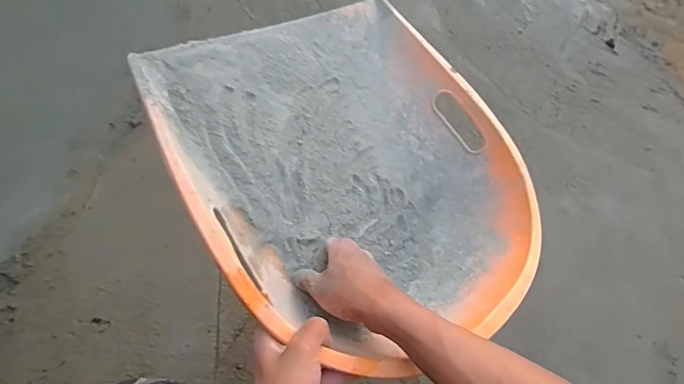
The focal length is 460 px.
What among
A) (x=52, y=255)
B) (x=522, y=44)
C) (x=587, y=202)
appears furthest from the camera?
(x=522, y=44)

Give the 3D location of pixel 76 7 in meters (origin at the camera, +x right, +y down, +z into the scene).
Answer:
(-0.694, -0.483, 1.235)

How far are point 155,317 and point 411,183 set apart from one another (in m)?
0.544

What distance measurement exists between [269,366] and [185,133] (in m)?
0.236

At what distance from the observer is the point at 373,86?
2.050ft

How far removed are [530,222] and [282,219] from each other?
0.962 feet

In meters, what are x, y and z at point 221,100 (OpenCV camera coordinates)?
(-0.125, -0.095, 0.484)

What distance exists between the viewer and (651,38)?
1.286m

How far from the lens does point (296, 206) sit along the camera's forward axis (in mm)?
530

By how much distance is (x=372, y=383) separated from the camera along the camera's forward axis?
2.667 feet

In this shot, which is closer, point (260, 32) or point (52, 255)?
point (260, 32)

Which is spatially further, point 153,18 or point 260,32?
point 153,18

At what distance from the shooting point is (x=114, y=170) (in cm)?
96.6

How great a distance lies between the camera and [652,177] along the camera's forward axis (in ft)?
3.442

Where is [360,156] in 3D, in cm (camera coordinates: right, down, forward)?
(2.4, -4.6, 60.2)

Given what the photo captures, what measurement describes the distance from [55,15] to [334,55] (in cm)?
97.7

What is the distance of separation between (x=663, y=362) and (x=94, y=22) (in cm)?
152.9

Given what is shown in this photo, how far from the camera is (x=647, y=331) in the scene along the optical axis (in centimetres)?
86.6

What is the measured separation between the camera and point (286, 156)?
530mm

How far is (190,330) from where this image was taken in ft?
2.723

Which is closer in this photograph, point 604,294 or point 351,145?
point 351,145

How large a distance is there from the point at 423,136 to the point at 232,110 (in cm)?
27.3

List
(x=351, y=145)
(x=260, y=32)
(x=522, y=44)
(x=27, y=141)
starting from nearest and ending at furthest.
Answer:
1. (x=260, y=32)
2. (x=351, y=145)
3. (x=27, y=141)
4. (x=522, y=44)
